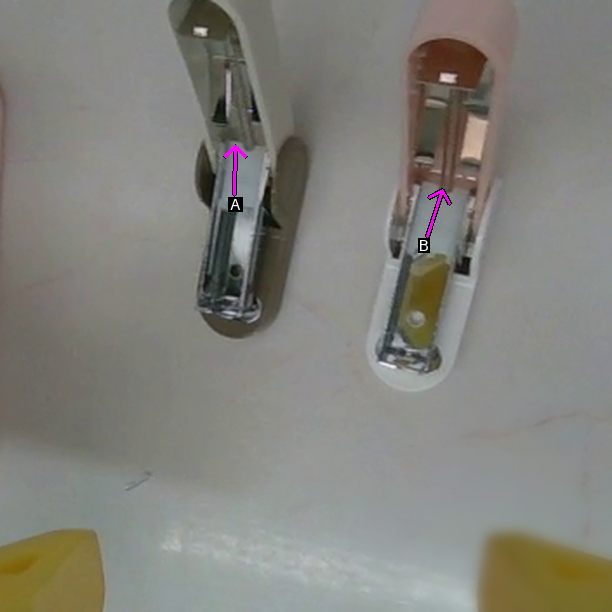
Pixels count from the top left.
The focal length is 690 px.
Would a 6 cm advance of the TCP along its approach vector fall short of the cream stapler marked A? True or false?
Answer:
True
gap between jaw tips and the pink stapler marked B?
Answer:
Looks like 11.9 cm.
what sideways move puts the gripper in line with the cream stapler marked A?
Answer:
For the cream stapler marked A: 1.6 cm left.
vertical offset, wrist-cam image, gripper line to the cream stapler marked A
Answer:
I'd say 2.9 cm up.
